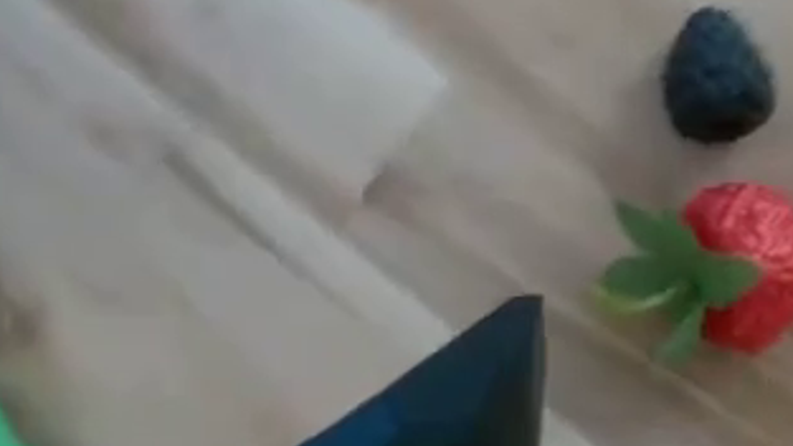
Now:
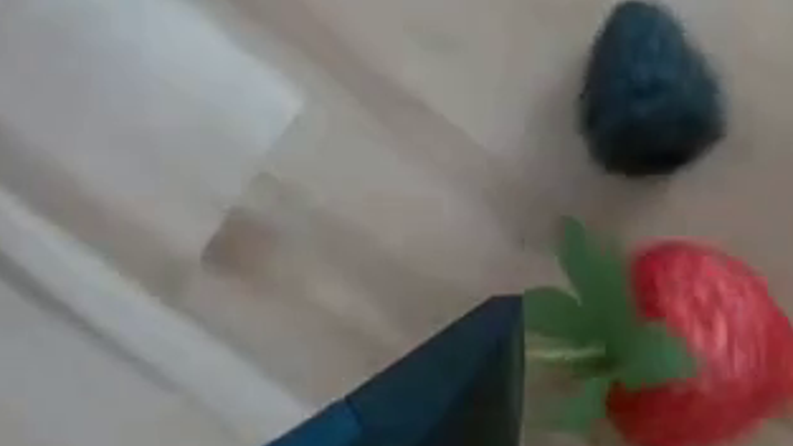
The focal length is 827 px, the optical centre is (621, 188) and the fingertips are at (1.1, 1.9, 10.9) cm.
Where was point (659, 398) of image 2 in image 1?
[727, 312]
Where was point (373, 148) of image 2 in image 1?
[499, 116]
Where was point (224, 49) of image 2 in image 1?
[389, 37]
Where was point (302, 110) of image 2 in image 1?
[446, 85]
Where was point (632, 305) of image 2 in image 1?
[700, 244]
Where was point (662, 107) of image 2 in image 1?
[727, 86]
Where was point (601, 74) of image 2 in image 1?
[680, 62]
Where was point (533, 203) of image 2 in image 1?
[622, 163]
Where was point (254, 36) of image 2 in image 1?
[412, 28]
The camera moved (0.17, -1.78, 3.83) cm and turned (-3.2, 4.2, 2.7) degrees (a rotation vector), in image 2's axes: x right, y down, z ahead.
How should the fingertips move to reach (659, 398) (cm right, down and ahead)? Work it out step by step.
Same point in image 1: (727, 312)
Lens distortion: small
Corrected for the turn = (727, 312) rotated by (3.2, -4.2, -2.7) degrees = (670, 261)
Disparity in y = 261 - 398 = -137 px
Pixels from centre = 261 - 188 = 73 px
Depth = (focal length * move down - pixels from centre * move ahead) / disparity = (827 * (-1.78) - 73 * 3.83) / (-137) = (-1472.06 - 279.59) / (-137) = -1751.65 / (-137) = 12.8 cm
Right of the camera = (x - centre x) * depth / focal length = (659 - 621) * 12.8 / 827 = 0.6 cm
Down from the camera = (y - centre y) * depth / focal length = (398 - 188) * 12.8 / 827 = 3.3 cm
From the fingertips = (right, down, depth) - fingertips = (0.6, 3.3, 12.8) - (1.1, 1.9, 10.9) = (-0.5, 1.4, 1.9) cm
Would the fingertips close on that exact spot? no
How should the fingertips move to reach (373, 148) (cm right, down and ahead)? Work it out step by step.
Same point in image 1: (499, 116)
Lens distortion: small
Corrected for the turn = (499, 116) rotated by (3.2, -4.2, -2.7) degrees = (431, 75)
Disparity in y = 75 - 148 = -73 px
Pixels from centre = 75 - 188 = -113 px
Depth = (focal length * move down - pixels from centre * move ahead) / disparity = (827 * (-1.78) - (-113) * 3.83) / (-73) = (-1472.06 - (-432.79)) / (-73) = -1039.27 / (-73) = 14.2 cm
Right of the camera = (x - centre x) * depth / focal length = (373 - 621) * 14.2 / 827 = -4.3 cm
Down from the camera = (y - centre y) * depth / focal length = (148 - 188) * 14.2 / 827 = -0.7 cm
From the fingertips = (right, down, depth) - fingertips = (-4.3, -0.7, 14.2) - (1.1, 1.9, 10.9) = (-5.4, -2.6, 3.3) cm
Would the fingertips close on that exact spot? no
